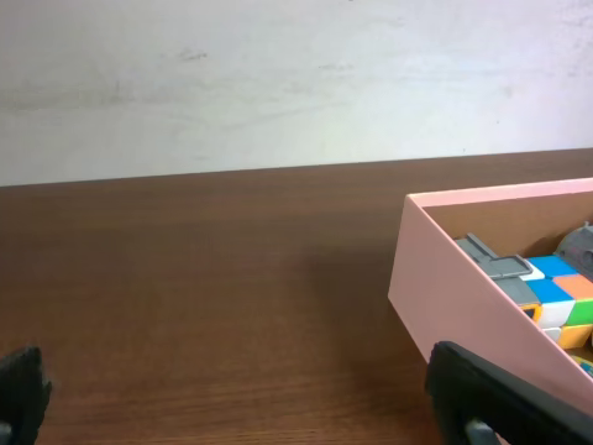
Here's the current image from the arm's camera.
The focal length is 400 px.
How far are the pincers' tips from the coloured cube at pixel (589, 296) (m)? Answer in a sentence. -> The straight-line distance between the gripper tips and the coloured cube at pixel (589, 296) is 0.299 meters.
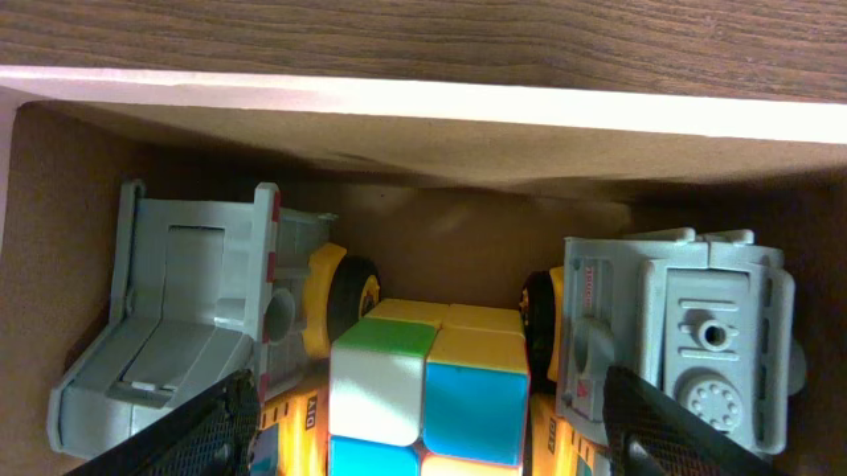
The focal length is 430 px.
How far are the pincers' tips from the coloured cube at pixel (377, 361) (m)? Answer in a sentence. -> The straight-line distance between the gripper tips and the coloured cube at pixel (377, 361) is 0.018 meters.
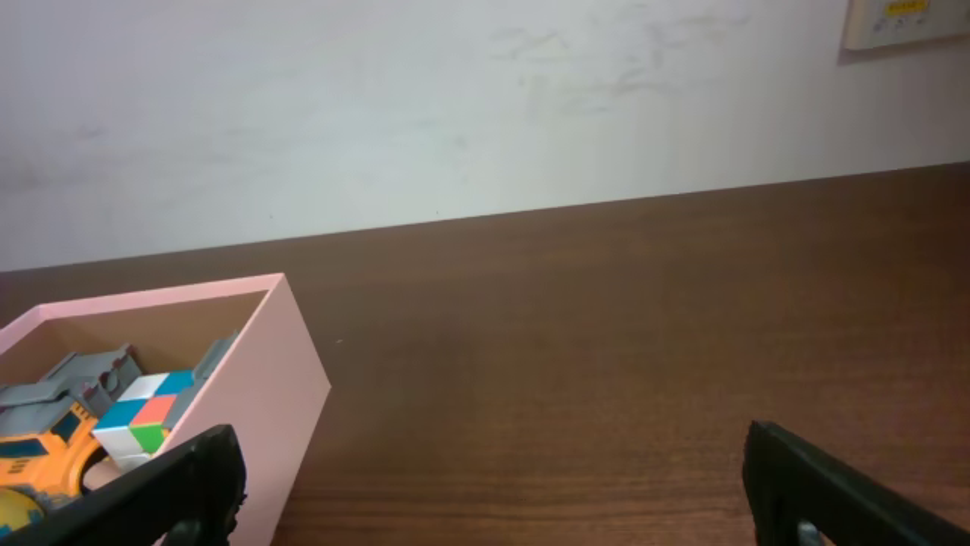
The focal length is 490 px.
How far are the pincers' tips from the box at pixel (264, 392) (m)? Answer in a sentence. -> The straight-line distance between the gripper tips and the box at pixel (264, 392) is 0.229 meters.
